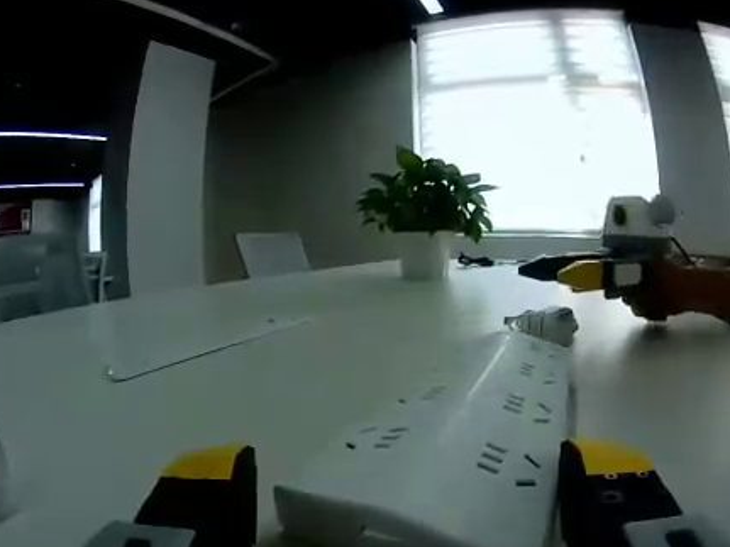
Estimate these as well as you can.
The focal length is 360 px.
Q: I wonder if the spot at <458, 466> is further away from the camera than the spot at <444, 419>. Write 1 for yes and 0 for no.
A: 0
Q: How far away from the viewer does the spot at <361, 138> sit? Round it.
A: around 9 ft
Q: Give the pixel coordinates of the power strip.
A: <461, 447>
